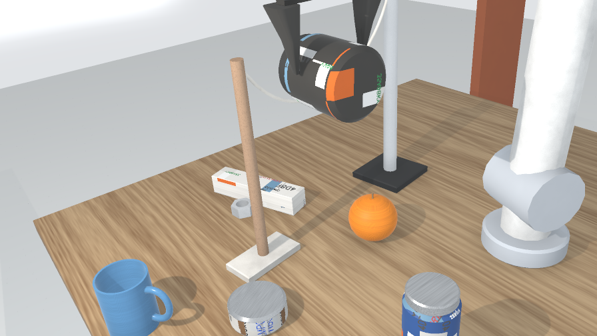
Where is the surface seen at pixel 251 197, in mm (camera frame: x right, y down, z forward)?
(-73, 45, 818)

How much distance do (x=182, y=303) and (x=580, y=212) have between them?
69.7 cm

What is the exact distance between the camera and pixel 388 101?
1010 millimetres

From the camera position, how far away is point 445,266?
2.743 ft

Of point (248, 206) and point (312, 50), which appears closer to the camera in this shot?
point (312, 50)

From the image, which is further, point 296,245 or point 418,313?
point 296,245

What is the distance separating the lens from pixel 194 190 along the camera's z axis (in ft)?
3.637

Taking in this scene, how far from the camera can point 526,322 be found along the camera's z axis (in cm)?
72.2

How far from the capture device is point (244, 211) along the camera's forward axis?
0.995 metres

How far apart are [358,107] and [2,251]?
2.336 metres

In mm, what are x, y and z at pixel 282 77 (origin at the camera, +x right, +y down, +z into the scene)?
(-19, -110, 640)

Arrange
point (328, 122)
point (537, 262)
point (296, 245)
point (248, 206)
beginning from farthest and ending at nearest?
point (328, 122) > point (248, 206) > point (296, 245) > point (537, 262)

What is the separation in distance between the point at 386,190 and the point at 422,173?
96 mm

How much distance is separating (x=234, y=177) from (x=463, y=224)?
0.445 meters

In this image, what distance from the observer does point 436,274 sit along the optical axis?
0.653 meters

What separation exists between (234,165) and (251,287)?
18.07 inches

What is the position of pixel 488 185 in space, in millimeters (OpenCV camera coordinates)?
(302, 28, 843)

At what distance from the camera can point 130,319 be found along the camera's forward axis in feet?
2.393

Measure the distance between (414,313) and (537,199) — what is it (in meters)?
0.274

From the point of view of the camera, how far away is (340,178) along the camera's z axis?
3.622 ft

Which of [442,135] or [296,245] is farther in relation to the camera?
[442,135]

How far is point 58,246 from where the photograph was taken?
0.969m

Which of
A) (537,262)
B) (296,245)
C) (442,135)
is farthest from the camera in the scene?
(442,135)
